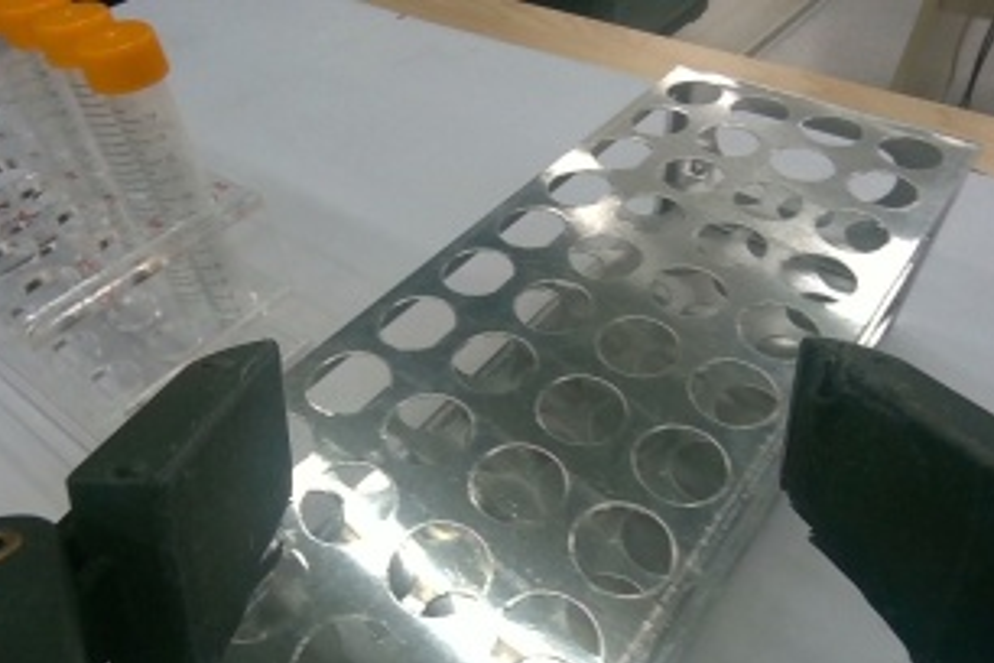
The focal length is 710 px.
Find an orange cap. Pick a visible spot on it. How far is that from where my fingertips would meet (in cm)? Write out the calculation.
Where the fingertips would meet: at (542, 431), depth ≈ 11.2 cm
Orange cap: at (121, 56), depth ≈ 17.6 cm
Ahead = object depth - fingertip depth = 17.6 - 11.2 = 6.4 cm
Right of the fingertips ≈ -10.1 cm
Down from the fingertips ≈ -9.0 cm
Distance = √(ahead² + right² + down²) = √(6.4² + (-10.1)² + (-9.0)²) = 15.0 cm
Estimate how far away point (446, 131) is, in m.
0.38
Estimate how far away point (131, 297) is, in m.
0.20
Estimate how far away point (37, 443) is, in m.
0.25
